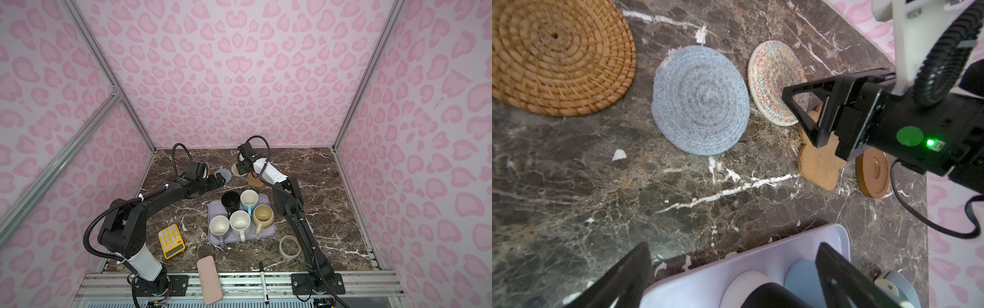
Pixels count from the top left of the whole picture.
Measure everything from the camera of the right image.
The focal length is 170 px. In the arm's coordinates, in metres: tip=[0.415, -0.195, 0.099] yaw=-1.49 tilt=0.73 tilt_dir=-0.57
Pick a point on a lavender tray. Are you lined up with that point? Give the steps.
Lavender tray: at (705, 277)
Going straight down, the gripper lands at: (686, 216)
Error right in the picture ≈ 0.018 m
Error up in the picture ≈ -0.057 m
Picture right, in the arm's axes = (cos(yaw), sin(yaw)) = (cos(-1.49), sin(-1.49)) = (0.081, -0.997)
Picture up, in the arm's axes = (-sin(yaw), cos(yaw)) = (0.997, 0.081)
Move = error right × picture right + error up × picture up = 0.018 × (0.081, -0.997) + (-0.057) × (0.997, 0.081) = (-0.055, -0.023) m
Goal = tip + move = (0.415, -0.195) + (-0.055, -0.023) = (0.360, -0.218) m
Distance to move = √((-0.055)² + (-0.023)²) = 0.060 m
Lined up (within 0.02 m)? 0.060 ≥ 0.02, so no
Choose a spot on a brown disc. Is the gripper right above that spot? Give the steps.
Brown disc: at (873, 173)
Going straight down, the gripper lands at: (686, 216)
Error right in the picture ≈ 0.352 m
Error up in the picture ≈ 0.038 m
Picture right, in the arm's axes = (cos(yaw), sin(yaw)) = (cos(-1.49), sin(-1.49)) = (0.081, -0.997)
Picture up, in the arm's axes = (-sin(yaw), cos(yaw)) = (0.997, 0.081)
Move = error right × picture right + error up × picture up = 0.352 × (0.081, -0.997) + 0.038 × (0.997, 0.081) = (0.066, -0.348) m
Goal = tip + move = (0.415, -0.195) + (0.066, -0.348) = (0.481, -0.543) m
Distance to move = √(0.066² + (-0.348)²) = 0.354 m
Lined up (within 0.02 m)? 0.354 ≥ 0.02, so no
